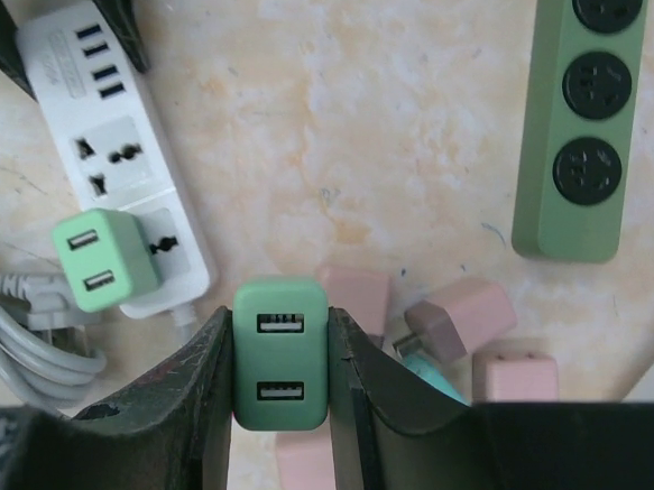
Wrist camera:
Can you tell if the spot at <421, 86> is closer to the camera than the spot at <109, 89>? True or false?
false
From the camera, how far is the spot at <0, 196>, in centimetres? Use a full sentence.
By my estimate, the spot at <0, 196> is 26.0 centimeters from the camera.
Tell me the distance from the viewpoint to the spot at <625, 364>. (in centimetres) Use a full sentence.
The spot at <625, 364> sits 30.0 centimeters from the camera.
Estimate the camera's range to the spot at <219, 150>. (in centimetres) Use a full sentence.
The camera is separated from the spot at <219, 150> by 27.1 centimeters.
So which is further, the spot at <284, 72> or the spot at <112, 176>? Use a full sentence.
Of the spot at <284, 72> and the spot at <112, 176>, the camera is farther from the spot at <284, 72>.
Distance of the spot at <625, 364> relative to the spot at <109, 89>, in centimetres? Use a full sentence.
distance from the spot at <109, 89> to the spot at <625, 364> is roughly 33.2 centimeters
